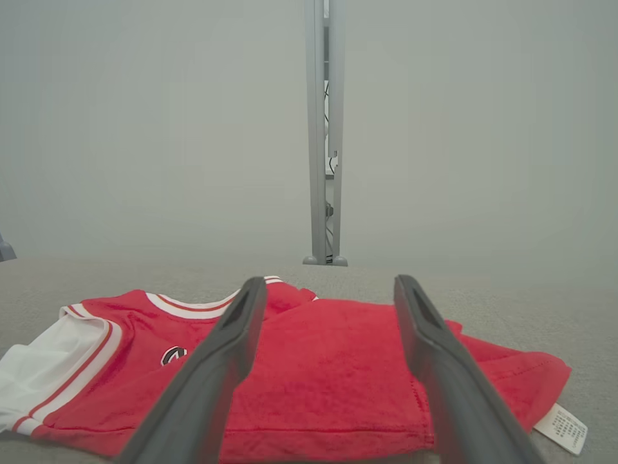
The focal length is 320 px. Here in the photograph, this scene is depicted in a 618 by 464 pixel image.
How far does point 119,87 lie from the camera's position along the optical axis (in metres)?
0.76

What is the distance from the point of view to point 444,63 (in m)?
0.61

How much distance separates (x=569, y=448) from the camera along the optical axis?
0.19 m

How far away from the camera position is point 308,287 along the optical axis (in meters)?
0.41

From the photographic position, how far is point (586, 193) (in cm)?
62.6

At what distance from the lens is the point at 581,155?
60.6cm

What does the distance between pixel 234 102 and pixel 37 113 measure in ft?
1.68

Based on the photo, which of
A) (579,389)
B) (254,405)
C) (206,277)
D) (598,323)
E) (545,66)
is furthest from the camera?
(545,66)

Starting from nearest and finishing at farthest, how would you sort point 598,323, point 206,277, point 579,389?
point 579,389 → point 598,323 → point 206,277

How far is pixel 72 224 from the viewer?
35.94 inches

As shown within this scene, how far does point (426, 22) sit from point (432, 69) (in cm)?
8.0

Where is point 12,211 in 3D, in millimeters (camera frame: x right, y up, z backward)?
(-845, 59, -935)

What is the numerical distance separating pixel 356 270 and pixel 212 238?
496 millimetres

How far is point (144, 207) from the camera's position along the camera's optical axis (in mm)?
850

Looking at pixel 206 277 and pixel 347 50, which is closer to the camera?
pixel 206 277

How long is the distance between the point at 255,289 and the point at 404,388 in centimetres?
14.1

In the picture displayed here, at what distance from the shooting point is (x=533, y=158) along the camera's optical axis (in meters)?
0.63

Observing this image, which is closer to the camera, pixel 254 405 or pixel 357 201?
pixel 254 405

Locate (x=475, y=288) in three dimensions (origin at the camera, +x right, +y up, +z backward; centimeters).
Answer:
(21.6, -7.3, -39.8)

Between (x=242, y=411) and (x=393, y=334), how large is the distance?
0.11 m

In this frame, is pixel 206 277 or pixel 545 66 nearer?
pixel 206 277

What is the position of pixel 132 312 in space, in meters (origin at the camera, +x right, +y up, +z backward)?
(-0.168, -0.077, -0.305)

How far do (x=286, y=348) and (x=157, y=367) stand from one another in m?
0.11
